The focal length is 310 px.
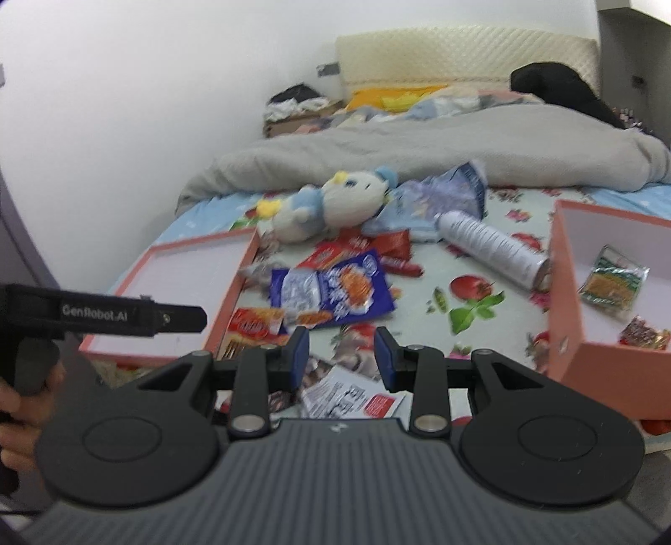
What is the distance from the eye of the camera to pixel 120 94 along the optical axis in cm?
89.8

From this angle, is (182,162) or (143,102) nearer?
(143,102)

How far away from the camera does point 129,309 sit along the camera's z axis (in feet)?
0.429

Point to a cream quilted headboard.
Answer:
(465, 58)

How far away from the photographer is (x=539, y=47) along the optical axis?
1319 millimetres

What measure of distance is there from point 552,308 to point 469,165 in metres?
0.330

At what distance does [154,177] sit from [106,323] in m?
1.314

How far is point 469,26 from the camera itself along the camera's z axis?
4.720 ft

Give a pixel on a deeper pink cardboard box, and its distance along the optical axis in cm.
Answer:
[586,361], 19.8 cm

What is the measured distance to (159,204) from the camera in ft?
3.960

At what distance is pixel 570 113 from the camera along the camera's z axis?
0.755 meters

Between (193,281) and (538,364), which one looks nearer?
(538,364)

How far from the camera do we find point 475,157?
27.13 inches

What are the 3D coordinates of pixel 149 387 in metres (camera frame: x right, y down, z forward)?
(-0.051, 0.034, 0.065)

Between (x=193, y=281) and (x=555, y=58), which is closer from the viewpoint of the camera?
(x=193, y=281)

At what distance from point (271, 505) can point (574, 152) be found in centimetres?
91.6

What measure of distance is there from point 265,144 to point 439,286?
29.34 inches

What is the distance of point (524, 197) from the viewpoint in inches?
25.13

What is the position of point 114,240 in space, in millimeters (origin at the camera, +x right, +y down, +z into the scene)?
(-896, -64, 986)
